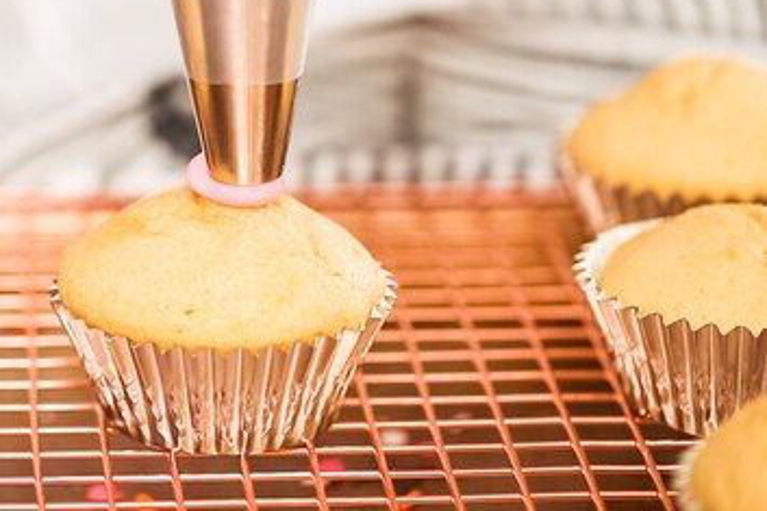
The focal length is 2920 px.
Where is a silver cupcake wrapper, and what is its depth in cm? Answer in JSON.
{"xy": [224, 385], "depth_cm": 59.4}
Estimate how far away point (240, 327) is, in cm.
59.1
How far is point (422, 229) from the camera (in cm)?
68.2
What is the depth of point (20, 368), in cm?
61.3
